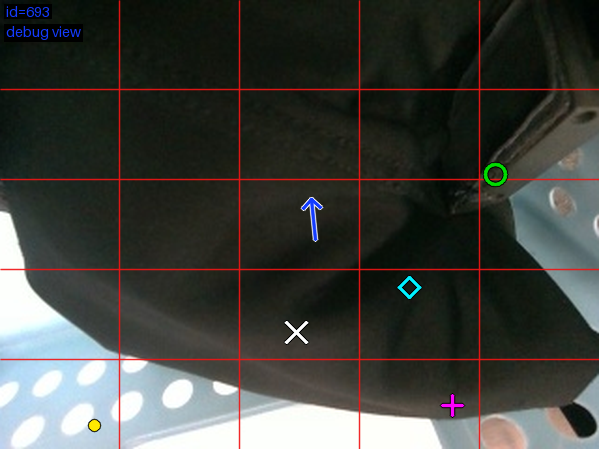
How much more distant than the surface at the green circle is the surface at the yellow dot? by 1.5 inches
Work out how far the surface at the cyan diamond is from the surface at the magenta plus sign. I get 0.9 inches.
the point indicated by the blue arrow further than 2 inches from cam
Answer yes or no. Yes.
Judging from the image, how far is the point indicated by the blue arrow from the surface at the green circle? It comes to 1.3 inches.
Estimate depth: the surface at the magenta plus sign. 2.9 inches or so.
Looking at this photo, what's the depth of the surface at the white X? Roughly 2.7 inches.
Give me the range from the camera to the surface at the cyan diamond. It's about 3.0 inches away.
